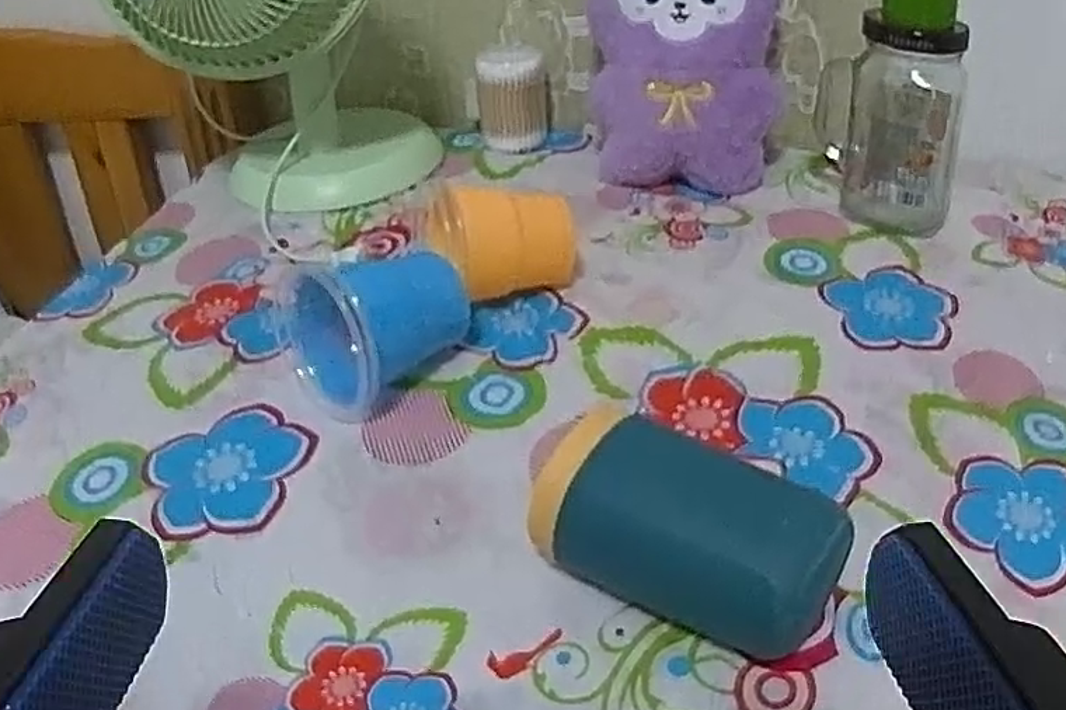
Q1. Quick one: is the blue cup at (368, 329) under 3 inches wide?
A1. Yes.

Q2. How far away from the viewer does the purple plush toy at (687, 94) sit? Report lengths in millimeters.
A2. 578

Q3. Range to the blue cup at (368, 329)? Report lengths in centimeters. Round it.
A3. 39

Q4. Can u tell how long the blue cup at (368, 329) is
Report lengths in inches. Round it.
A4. 4

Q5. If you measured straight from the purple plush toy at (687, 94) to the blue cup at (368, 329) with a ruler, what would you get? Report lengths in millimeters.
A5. 306

